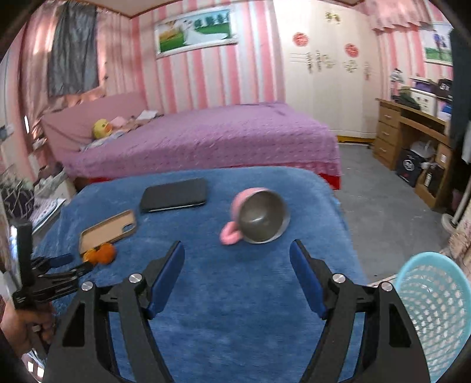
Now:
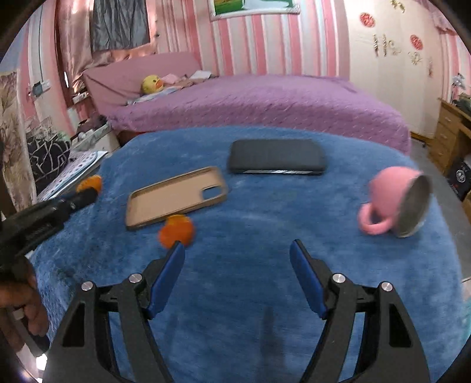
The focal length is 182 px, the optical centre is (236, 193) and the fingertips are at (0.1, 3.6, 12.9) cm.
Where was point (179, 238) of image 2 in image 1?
[105, 257]
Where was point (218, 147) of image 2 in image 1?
[136, 194]
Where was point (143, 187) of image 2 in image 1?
[89, 227]
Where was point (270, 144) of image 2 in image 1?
[168, 187]
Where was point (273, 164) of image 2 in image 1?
[167, 203]
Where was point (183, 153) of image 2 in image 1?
[115, 201]
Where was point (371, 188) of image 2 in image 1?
[231, 209]
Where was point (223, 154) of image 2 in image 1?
[138, 199]
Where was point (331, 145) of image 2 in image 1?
[217, 179]
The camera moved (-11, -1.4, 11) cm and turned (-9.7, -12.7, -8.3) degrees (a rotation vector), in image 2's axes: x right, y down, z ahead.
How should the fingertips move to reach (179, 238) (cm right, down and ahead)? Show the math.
Match in image 1: (105, 257)
Lens distortion: too large to triangulate
Estimated depth ≈ 17.6 cm
Right of the camera ≈ -5.8 cm
Down from the camera ≈ 4.6 cm
From the fingertips = (right, down, depth) - fingertips = (-5.8, 4.6, 17.6) - (0.1, 3.6, 12.9) = (-5.9, 1.0, 4.7) cm
Between the fingers? no
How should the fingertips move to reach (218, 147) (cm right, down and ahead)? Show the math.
Match in image 1: (136, 194)
Lens distortion: too large to triangulate
Estimated depth ≈ 32.6 cm
Right of the camera ≈ -3.3 cm
Down from the camera ≈ -8.5 cm
From the fingertips = (right, down, depth) - fingertips = (-3.3, -8.5, 32.6) - (0.1, 3.6, 12.9) = (-3.4, -12.1, 19.7) cm
Between the fingers? no
